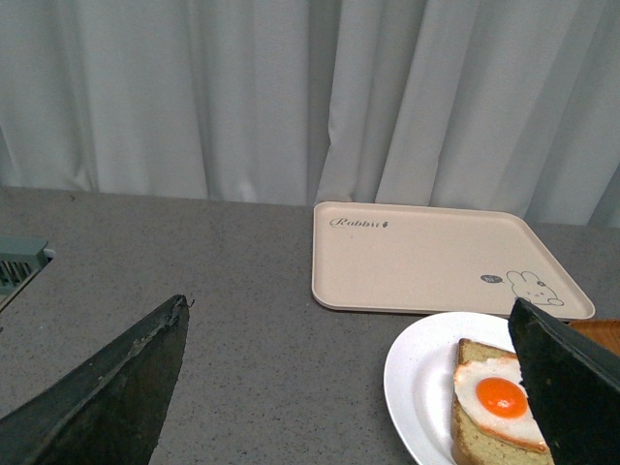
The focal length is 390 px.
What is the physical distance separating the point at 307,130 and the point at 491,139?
0.302 metres

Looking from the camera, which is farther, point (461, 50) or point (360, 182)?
point (360, 182)

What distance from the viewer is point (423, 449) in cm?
32.0

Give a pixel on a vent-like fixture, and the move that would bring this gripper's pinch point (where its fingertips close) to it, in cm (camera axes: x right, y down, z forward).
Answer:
(17,263), offset (-41.5, 1.3, 43.1)

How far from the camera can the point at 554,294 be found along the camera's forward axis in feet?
1.793

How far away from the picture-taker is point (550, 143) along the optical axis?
2.097ft

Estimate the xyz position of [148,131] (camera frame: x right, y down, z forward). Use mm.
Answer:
(-268, -177, 640)

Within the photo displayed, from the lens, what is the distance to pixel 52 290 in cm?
48.7

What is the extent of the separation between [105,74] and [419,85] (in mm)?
478

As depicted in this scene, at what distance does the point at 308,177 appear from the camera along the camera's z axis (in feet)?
2.246

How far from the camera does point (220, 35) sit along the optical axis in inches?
21.76

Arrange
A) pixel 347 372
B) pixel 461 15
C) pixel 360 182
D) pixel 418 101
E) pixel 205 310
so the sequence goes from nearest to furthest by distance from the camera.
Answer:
1. pixel 347 372
2. pixel 205 310
3. pixel 461 15
4. pixel 418 101
5. pixel 360 182

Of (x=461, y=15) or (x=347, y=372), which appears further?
(x=461, y=15)

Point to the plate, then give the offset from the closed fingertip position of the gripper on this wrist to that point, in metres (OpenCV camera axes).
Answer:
(418, 372), offset (0.103, 0.118, 0.297)

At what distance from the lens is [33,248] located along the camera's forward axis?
537 mm

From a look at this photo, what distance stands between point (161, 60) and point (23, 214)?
13.41 inches

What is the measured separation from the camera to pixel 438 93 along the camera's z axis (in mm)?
584

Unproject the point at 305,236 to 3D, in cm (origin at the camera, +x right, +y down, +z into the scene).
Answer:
(-0.7, -0.2, 62.5)

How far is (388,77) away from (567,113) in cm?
30.0
